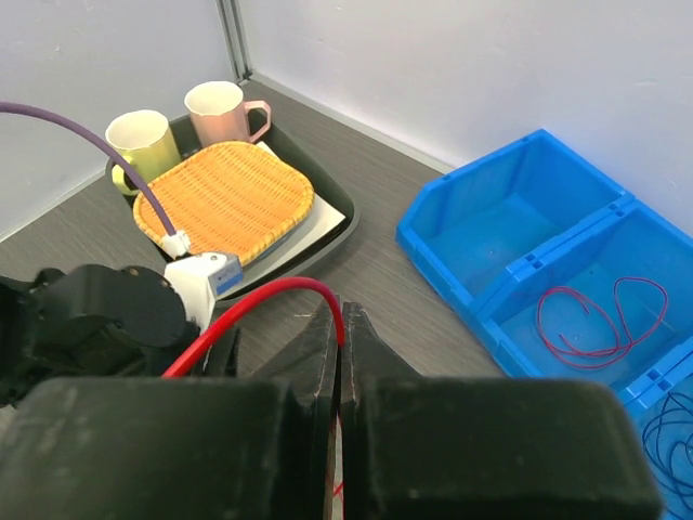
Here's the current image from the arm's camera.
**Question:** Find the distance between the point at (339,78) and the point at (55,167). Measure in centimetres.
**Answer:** 49.2

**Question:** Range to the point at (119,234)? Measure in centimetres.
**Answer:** 61.2

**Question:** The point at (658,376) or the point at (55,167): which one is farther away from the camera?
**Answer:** point at (55,167)

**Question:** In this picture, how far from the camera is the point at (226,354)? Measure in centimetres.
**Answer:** 35.3

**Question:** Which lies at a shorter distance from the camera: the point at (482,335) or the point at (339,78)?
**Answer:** point at (482,335)

